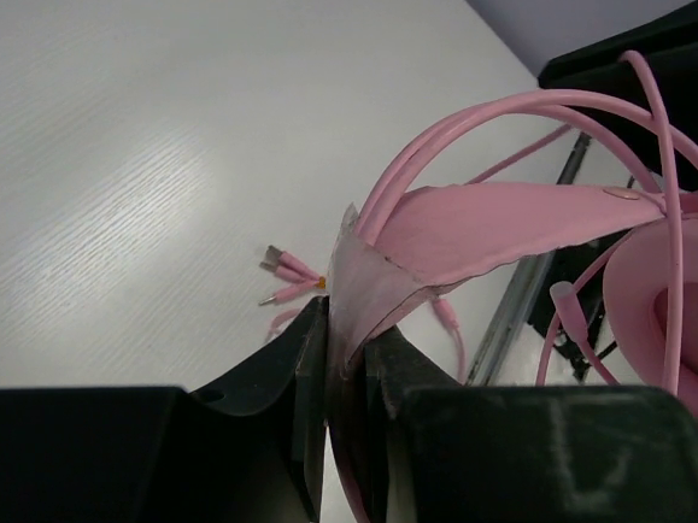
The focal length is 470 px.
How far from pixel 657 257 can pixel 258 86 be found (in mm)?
394

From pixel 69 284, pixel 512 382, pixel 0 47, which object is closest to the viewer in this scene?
pixel 69 284

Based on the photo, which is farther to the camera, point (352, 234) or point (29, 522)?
point (352, 234)

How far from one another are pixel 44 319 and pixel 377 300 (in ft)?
0.98

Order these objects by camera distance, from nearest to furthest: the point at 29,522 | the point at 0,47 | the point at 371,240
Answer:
1. the point at 29,522
2. the point at 371,240
3. the point at 0,47

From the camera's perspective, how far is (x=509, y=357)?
503 mm

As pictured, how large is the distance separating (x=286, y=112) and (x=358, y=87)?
104 millimetres

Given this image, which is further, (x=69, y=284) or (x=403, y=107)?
(x=403, y=107)

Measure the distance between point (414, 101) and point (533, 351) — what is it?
0.32 metres

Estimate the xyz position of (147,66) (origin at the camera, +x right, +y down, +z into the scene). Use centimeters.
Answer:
(-17.6, -17.0, 41.4)

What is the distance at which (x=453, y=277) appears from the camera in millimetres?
123

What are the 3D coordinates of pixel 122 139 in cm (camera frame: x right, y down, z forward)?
(-18.3, -9.9, 38.4)

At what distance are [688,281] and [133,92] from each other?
414 millimetres

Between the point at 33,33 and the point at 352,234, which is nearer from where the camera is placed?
the point at 352,234

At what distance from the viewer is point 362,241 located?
13.9 cm

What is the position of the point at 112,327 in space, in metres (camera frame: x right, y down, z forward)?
(-0.168, 0.047, 0.340)

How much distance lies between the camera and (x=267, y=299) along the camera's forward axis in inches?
15.71

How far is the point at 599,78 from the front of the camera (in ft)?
0.61

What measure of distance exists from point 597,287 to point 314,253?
352 mm

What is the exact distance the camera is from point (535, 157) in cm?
64.3

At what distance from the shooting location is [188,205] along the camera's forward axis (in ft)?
1.29

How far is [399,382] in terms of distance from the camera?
8.1cm

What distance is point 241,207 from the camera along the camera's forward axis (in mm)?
415
